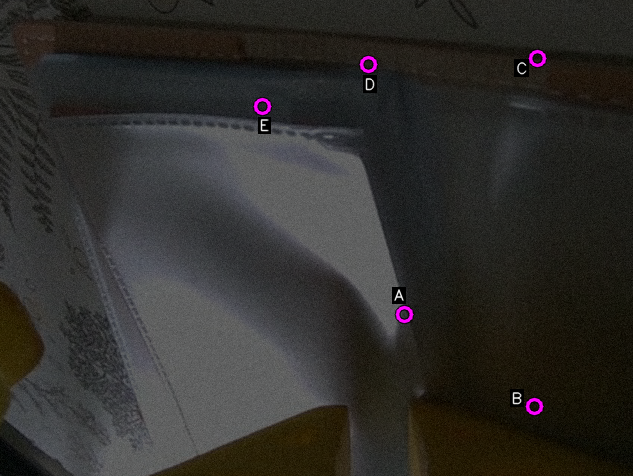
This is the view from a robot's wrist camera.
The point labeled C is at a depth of 0.060 m.
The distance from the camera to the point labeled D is 0.071 m.
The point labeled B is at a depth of 0.076 m.
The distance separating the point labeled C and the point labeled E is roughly 0.035 m.
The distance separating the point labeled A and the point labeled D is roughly 0.033 m.
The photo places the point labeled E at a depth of 0.077 m.
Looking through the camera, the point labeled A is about 0.080 m away.
